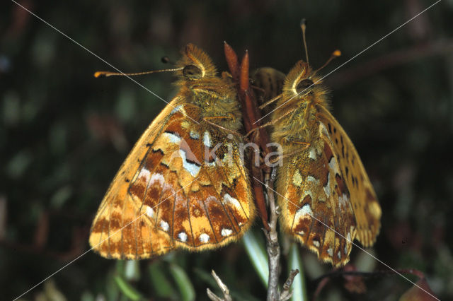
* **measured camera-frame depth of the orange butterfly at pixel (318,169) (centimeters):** 7.6
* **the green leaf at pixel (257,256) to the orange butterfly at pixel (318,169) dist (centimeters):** 1.3
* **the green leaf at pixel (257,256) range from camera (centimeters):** 7.3
